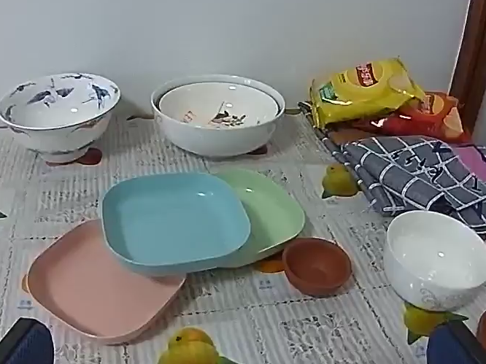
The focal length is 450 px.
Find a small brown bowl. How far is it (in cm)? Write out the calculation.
Position in the image: (315, 265)
Edge pixels: (284, 267), (351, 267)
Size in pixels = 351 - 284 = 67 px
Physical size ~ 7.0 cm
Depth = focal length * physical size / size in pixels = 450 * 7.0 / 67 = 47.0 cm
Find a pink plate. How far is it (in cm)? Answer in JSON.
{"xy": [76, 279], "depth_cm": 43.1}
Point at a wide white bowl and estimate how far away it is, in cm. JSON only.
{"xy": [214, 114], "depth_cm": 71.9}
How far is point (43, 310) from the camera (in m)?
0.397
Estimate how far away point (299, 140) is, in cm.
70.8
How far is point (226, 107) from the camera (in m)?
0.723
